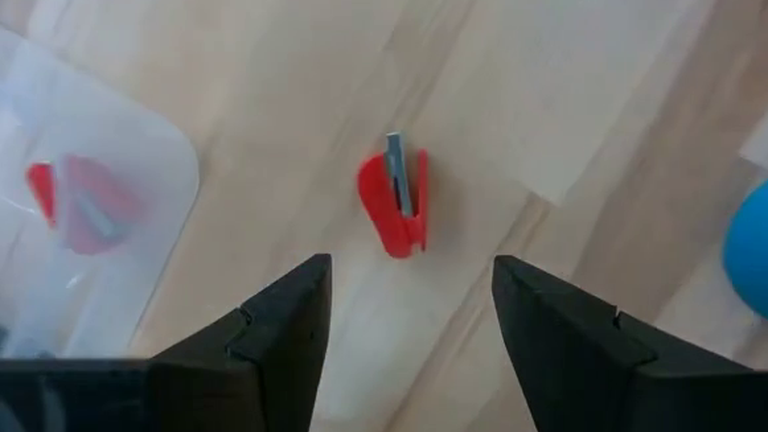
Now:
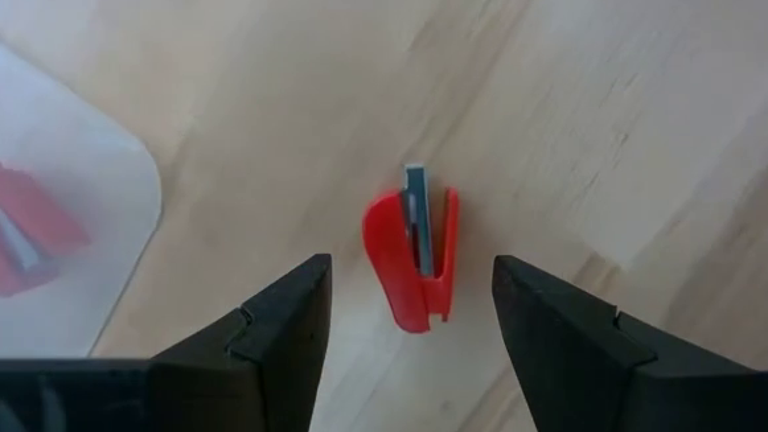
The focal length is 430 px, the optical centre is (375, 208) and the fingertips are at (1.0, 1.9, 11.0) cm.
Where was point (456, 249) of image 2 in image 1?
[427, 194]
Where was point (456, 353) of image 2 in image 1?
[434, 275]
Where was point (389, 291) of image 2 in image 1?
[380, 229]
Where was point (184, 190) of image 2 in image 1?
[216, 167]
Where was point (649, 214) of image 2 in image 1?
[571, 162]
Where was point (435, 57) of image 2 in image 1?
[404, 51]
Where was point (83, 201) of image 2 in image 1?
[140, 180]
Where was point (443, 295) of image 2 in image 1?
[420, 229]
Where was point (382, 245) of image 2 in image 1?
[372, 195]
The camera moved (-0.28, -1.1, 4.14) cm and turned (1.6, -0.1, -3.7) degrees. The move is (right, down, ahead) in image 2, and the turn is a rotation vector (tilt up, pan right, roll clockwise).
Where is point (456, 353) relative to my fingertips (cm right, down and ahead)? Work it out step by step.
In image 1: (434, 275)
Lens distortion: small
Corrected for the turn = (434, 275) rotated by (-1.6, 0.1, 3.7) degrees = (430, 291)
Shift in y = 291 - 353 = -62 px
Pixels from centre = 291 - 208 = 83 px
Depth = (focal length * move down - pixels from centre * move ahead) / shift = (430 * (-1.1) - 83 * 4.14) / (-62) = (-473 - 343.62) / (-62) = -816.62 / (-62) = 13.2 cm
Right of the camera = (x - centre x) * depth / focal length = (456 - 375) * 13.2 / 430 = 2.5 cm
Down from the camera = (y - centre y) * depth / focal length = (353 - 208) * 13.2 / 430 = 4.5 cm
From the fingertips = (right, down, depth) - fingertips = (2.5, 4.5, 13.2) - (1.0, 1.9, 11.0) = (1.5, 2.6, 2.2) cm
If I closed now, would that point be between the fingertips? no
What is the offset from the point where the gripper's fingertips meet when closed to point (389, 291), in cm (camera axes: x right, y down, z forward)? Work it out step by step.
In image 1: (380, 229)
Lens distortion: small
Corrected for the turn = (380, 229) rotated by (-1.6, 0.1, 3.7) degrees = (379, 241)
Shift in y = 241 - 291 = -50 px
Pixels from centre = 241 - 208 = 33 px
Depth = (focal length * move down - pixels from centre * move ahead) / shift = (430 * (-1.1) - 33 * 4.14) / (-50) = (-473 - 136.62) / (-50) = -609.62 / (-50) = 12.2 cm
Right of the camera = (x - centre x) * depth / focal length = (389 - 375) * 12.2 / 430 = 0.4 cm
Down from the camera = (y - centre y) * depth / focal length = (291 - 208) * 12.2 / 430 = 2.4 cm
From the fingertips = (right, down, depth) - fingertips = (0.4, 2.4, 12.2) - (1.0, 1.9, 11.0) = (-0.6, 0.5, 1.2) cm
If I closed now, would that point be between the fingertips? maybe
